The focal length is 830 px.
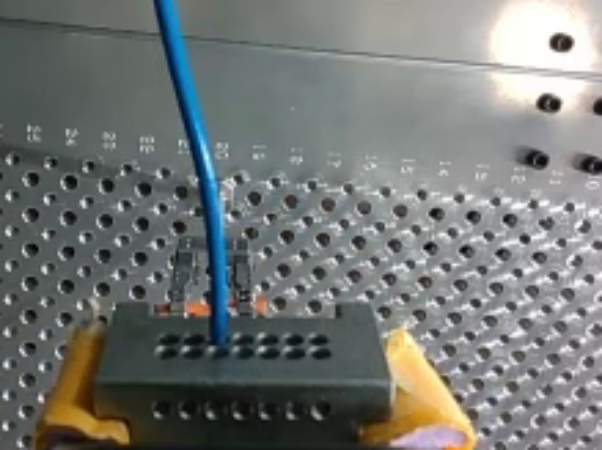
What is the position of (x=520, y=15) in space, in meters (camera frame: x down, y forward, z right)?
(-0.106, 0.433, 0.110)

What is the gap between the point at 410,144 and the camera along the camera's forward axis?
0.447 meters

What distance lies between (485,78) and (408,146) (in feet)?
0.170

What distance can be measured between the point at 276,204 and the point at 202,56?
88mm

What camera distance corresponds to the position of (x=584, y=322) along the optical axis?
486 millimetres

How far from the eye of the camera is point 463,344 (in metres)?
0.484

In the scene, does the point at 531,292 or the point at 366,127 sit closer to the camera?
the point at 366,127

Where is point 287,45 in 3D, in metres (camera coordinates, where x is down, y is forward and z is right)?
(-0.092, 0.426, -0.007)

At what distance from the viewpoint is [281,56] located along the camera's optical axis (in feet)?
1.400

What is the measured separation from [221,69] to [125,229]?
0.101 m

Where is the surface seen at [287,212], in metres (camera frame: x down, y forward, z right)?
(-0.007, 0.451, -0.008)

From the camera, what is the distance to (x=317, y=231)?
456 mm

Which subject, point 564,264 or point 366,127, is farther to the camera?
point 564,264

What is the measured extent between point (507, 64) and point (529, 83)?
0.052 ft

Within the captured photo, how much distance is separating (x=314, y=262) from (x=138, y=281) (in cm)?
9.9

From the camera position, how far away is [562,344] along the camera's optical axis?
0.489 meters

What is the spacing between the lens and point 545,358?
491 millimetres

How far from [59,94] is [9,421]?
7.68 inches

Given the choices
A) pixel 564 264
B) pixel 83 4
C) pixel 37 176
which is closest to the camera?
pixel 83 4

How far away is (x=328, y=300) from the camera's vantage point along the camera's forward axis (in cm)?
46.7

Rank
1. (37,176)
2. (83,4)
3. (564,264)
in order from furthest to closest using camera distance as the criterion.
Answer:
(564,264)
(37,176)
(83,4)

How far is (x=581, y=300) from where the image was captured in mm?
482

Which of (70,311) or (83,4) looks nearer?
(83,4)
